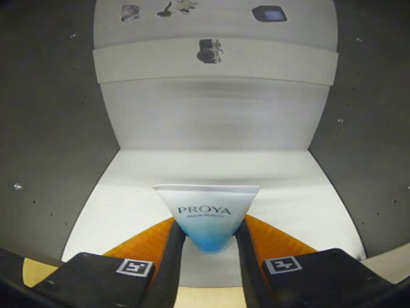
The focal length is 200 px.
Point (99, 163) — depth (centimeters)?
roughly 30.0 cm
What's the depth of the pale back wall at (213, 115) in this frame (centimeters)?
roughly 32.2 cm
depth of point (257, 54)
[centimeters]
roughly 25.5 cm
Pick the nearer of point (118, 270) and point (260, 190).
point (118, 270)
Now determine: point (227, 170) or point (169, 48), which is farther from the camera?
point (227, 170)
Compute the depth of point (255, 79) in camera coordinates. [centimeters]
roughly 28.0 cm
